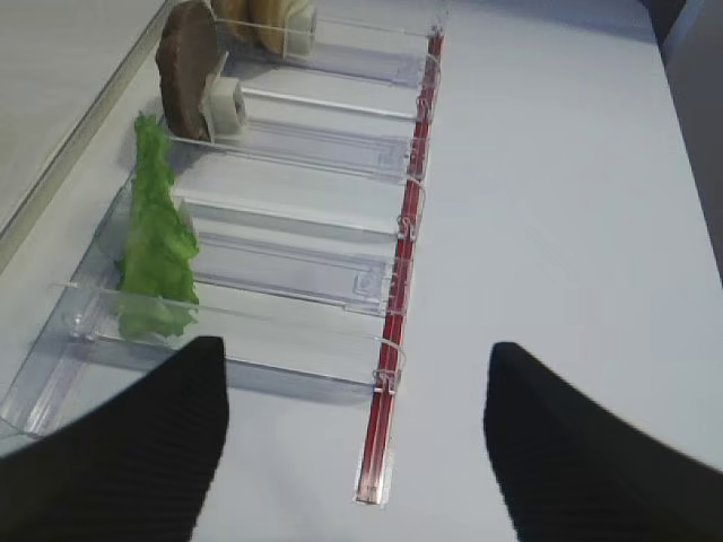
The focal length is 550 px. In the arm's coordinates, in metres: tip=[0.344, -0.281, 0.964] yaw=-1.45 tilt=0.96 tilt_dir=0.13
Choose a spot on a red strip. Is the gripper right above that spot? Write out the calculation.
Red strip: pixel (369, 488)
Spot straight below the gripper: (362, 502)
Offset right in the picture ~ 0.004 m
Offset up in the picture ~ 0.007 m
Picture right, in the arm's axes = (cos(yaw), sin(yaw)) = (cos(-1.45), sin(-1.45)) = (0.121, -0.993)
Picture up, in the arm's axes = (-sin(yaw), cos(yaw)) = (0.993, 0.121)
Move = offset right * picture right + offset up * picture up = 0.004 * (0.121, -0.993) + 0.007 * (0.993, 0.121) = (0.007, -0.003) m
New position = tip + move = (0.344, -0.281) + (0.007, -0.003) = (0.351, -0.284) m
Distance to move = sqrt(0.007**2 + (-0.003)**2) = 0.008 m
Lined up (within 0.02 m)? 0.008 < 0.02, so yes
